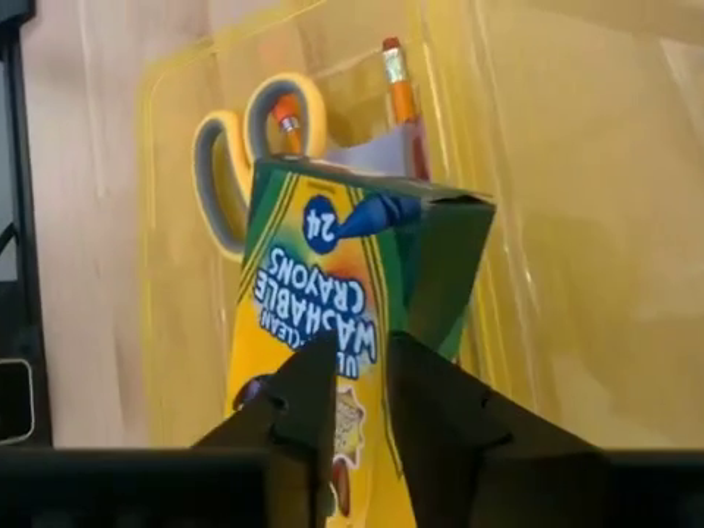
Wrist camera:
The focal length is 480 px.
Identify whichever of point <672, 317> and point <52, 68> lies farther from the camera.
point <52, 68>
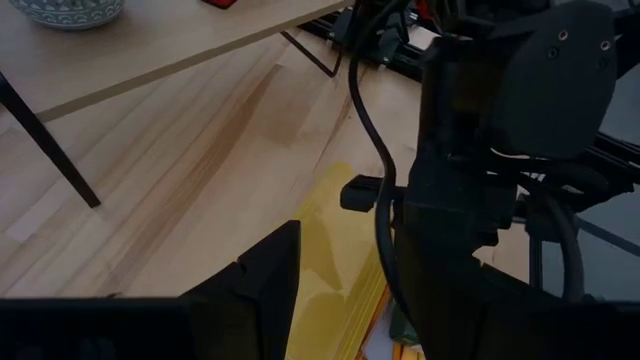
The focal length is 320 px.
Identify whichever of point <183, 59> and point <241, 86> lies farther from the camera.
point <241, 86>
